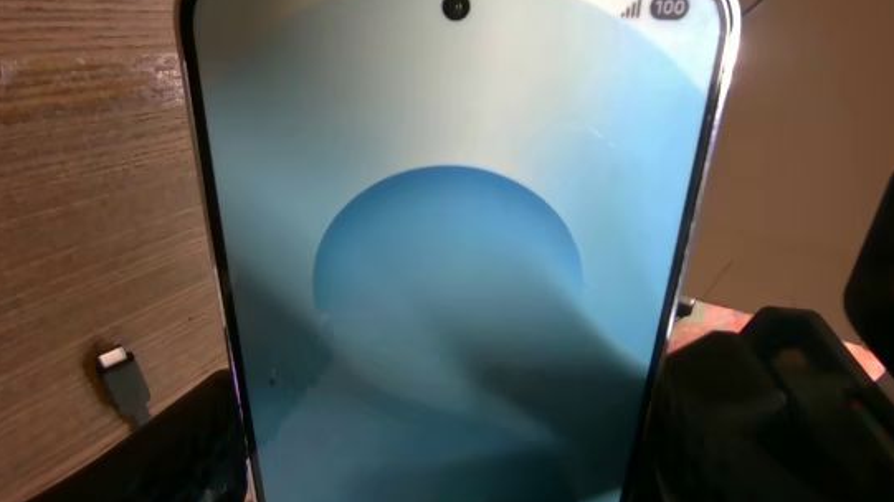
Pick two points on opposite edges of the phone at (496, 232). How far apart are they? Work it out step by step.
Actual size ≈ 6.9 cm
Endpoints: (208, 229), (689, 234)
Apparent size = √((689 − 208)² + (234 − 229)²) = 481 px
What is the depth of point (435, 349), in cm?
8.2
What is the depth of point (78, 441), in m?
0.19
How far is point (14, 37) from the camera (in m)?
0.14
